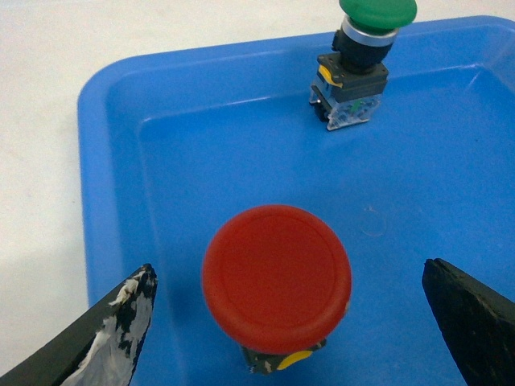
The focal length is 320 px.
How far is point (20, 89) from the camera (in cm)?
21.0
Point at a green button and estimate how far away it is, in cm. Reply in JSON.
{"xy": [361, 67], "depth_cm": 17.7}
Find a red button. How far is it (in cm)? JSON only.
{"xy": [278, 278], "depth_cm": 8.0}
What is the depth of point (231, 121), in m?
0.21
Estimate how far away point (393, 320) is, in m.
0.15
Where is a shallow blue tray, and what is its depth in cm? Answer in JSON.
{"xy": [92, 161], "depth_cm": 14.7}
